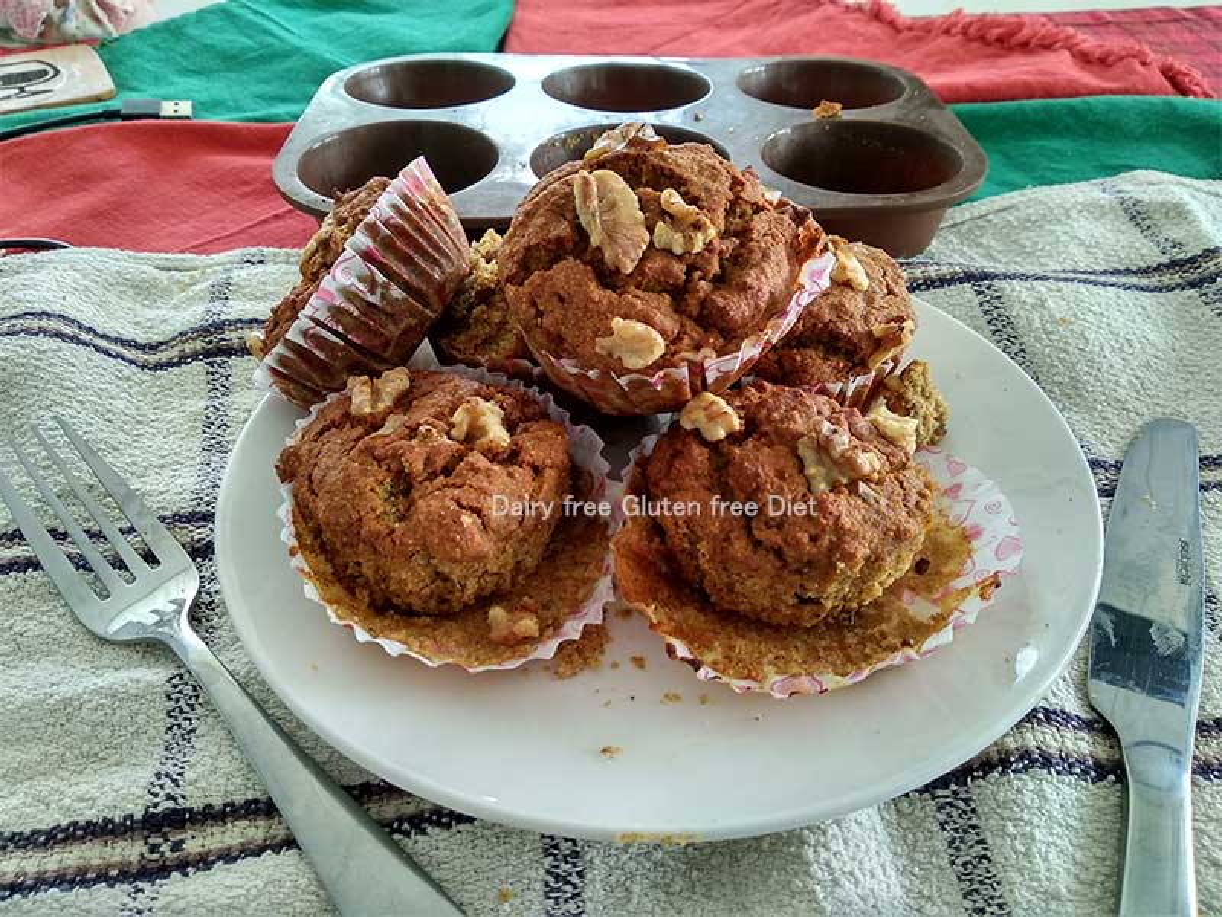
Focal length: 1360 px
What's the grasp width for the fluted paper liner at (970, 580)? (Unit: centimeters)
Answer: 9.1 cm
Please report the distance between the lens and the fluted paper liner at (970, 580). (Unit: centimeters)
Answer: 34.2 cm
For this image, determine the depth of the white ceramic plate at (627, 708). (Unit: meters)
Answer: 0.324 m
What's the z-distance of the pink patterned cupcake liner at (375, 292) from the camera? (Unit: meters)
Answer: 0.372 m
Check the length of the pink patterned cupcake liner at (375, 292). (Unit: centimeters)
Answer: 7.1 cm
